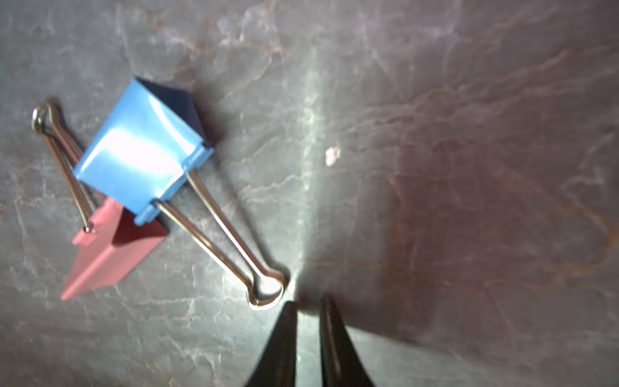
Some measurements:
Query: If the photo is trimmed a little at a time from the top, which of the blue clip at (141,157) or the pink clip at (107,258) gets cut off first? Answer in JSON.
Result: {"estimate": "the blue clip"}
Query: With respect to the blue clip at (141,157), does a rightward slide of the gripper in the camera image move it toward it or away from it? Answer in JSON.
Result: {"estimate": "away from it"}
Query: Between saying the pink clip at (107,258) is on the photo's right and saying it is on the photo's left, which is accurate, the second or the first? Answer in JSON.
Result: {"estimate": "the second"}
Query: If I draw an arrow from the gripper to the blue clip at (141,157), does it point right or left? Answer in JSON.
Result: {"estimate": "left"}
